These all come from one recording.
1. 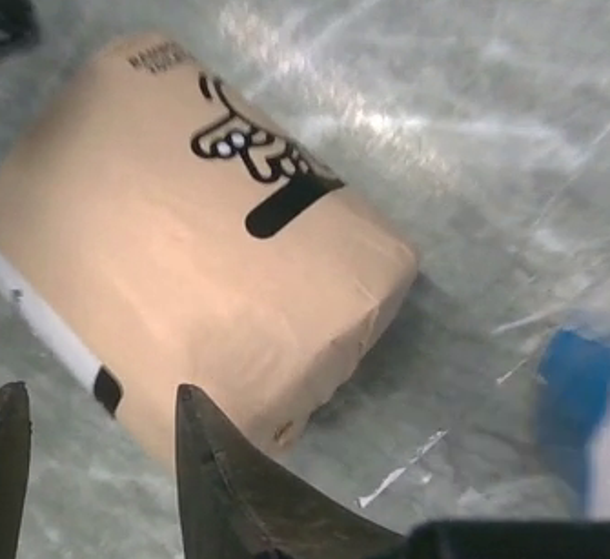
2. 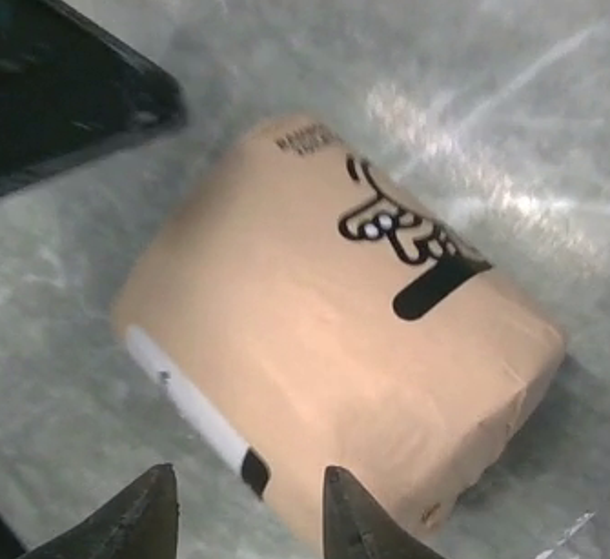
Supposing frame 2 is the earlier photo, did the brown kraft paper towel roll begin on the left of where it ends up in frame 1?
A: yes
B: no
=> B
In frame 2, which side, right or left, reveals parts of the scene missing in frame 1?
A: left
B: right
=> A
